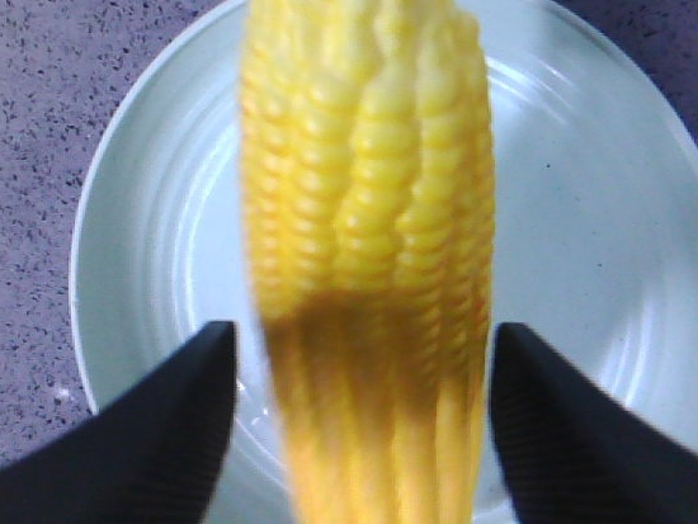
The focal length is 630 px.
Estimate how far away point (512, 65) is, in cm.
16.8
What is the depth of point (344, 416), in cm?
10.7
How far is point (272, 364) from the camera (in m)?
0.11
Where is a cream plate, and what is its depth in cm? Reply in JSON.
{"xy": [614, 255], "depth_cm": 16.8}
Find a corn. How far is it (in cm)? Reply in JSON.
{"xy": [366, 138], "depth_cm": 9.2}
